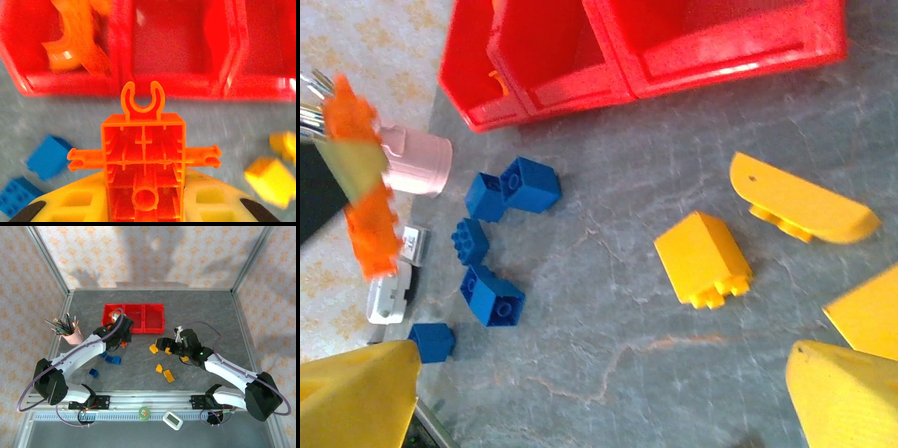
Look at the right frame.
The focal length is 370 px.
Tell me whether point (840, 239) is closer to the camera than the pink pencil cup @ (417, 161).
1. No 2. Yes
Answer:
2. Yes
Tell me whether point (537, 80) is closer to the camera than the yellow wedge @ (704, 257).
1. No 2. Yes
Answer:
1. No
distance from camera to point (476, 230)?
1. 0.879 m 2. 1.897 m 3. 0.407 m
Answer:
3. 0.407 m
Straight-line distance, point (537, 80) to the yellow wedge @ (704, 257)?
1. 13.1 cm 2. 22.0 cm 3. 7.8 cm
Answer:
2. 22.0 cm
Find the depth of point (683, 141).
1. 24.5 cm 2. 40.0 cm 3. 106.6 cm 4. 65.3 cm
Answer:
1. 24.5 cm
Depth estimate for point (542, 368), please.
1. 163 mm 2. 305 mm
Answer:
2. 305 mm
